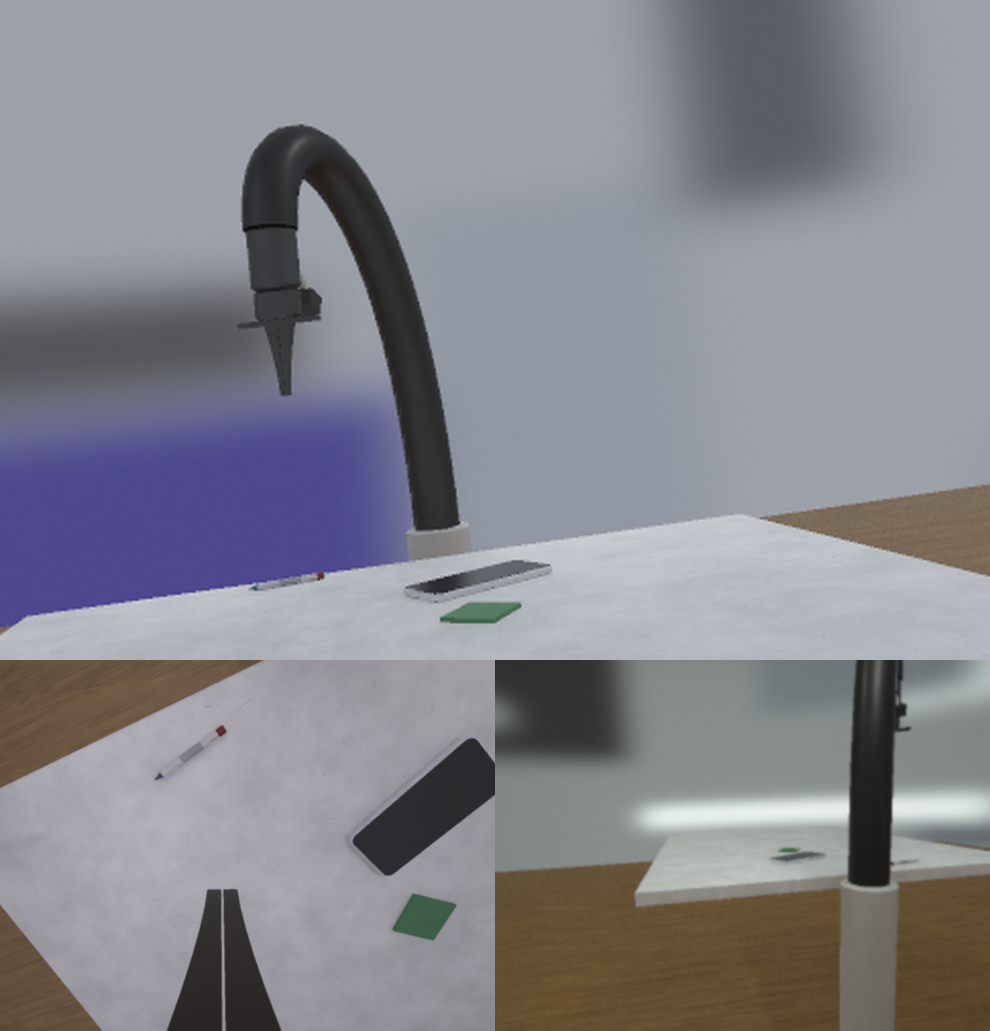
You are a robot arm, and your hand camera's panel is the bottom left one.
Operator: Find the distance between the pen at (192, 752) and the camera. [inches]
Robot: about 12 in
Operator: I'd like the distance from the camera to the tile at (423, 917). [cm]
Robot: about 40 cm
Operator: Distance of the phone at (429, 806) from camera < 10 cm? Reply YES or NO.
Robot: NO
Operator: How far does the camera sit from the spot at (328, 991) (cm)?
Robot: about 45 cm
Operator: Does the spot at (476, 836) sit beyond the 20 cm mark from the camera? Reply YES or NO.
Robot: YES
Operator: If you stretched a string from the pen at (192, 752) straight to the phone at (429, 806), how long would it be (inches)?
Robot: about 10 in
